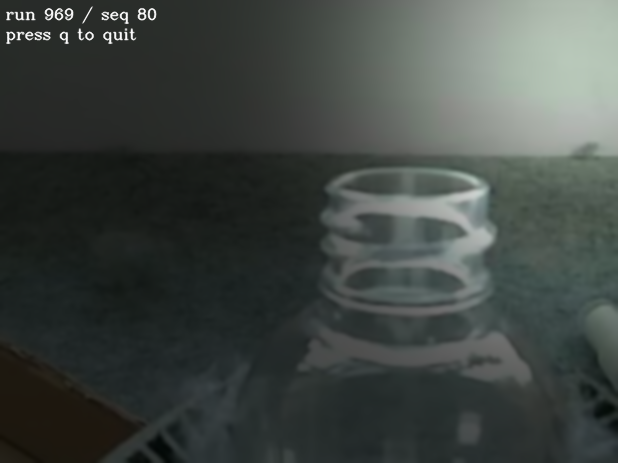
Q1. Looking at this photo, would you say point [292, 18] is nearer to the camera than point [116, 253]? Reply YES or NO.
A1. NO

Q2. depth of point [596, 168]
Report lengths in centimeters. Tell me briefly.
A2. Roughly 47.2 cm.

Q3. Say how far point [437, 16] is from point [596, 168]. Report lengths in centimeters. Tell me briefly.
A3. Straight line: 12.3 cm.

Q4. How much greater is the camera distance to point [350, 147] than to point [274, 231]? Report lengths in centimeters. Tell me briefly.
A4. 7.5 cm farther.

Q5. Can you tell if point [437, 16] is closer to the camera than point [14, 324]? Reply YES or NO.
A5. NO

